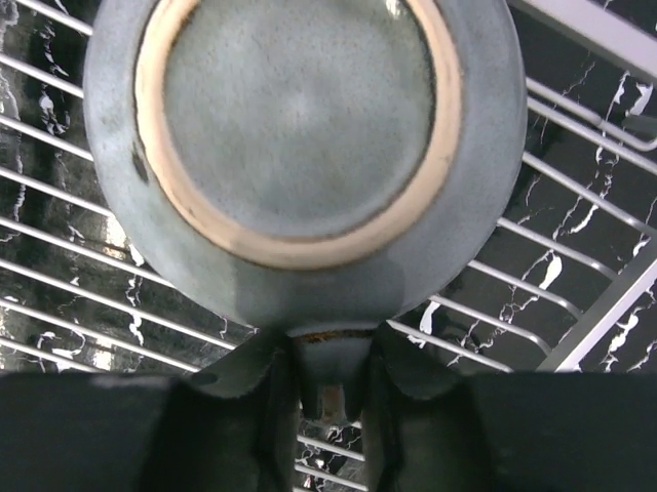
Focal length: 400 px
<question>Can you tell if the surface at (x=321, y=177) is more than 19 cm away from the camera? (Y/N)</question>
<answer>N.</answer>
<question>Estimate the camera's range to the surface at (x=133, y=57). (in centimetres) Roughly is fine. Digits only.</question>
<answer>9</answer>
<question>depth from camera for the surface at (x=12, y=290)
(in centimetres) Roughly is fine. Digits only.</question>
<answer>25</answer>
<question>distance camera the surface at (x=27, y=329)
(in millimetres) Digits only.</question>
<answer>258</answer>
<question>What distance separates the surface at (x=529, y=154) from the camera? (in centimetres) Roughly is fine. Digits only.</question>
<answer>21</answer>
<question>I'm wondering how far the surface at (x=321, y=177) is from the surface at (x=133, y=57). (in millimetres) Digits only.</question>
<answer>52</answer>
